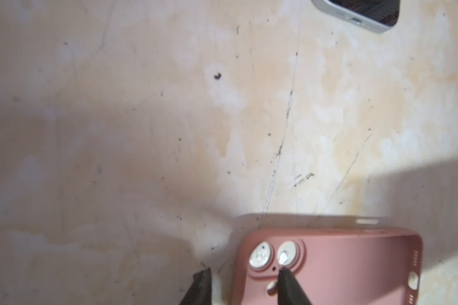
> From the tips of the fingers, how far is it to the pink phone case located at 353,268?
3.5 inches
